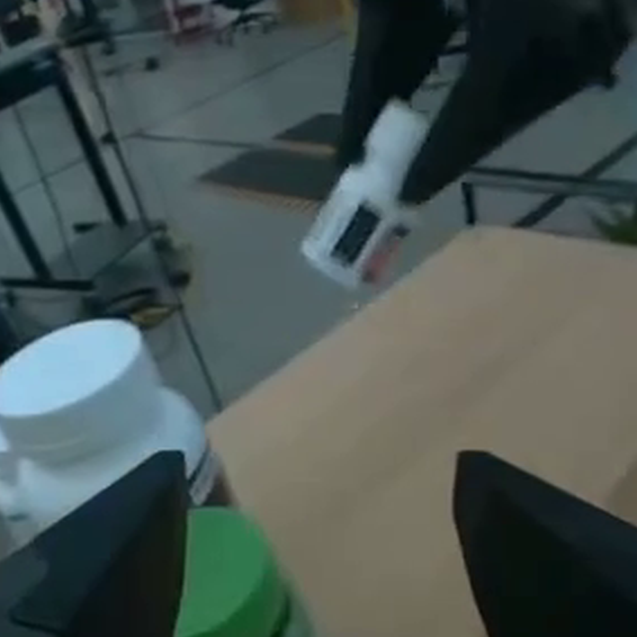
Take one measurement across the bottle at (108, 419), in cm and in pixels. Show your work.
True span ≈ 6.0 cm
Edge pixels: (3, 435), (193, 407)
Span in pixels = √((193 − 3)² + (435 − 407)²) = 192 px
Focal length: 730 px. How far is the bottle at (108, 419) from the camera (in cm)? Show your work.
Depth = focal length × true span ÷ span in pixels = 730 × 6.0 ÷ 192 = 22.8 cm
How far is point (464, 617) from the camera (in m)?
0.27
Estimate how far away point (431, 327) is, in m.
0.42
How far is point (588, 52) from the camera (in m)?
0.23
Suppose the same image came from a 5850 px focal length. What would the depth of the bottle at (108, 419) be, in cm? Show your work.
Depth = focal length × true span ÷ span in pixels = 5850 × 6.0 ÷ 192 = 182.8 cm
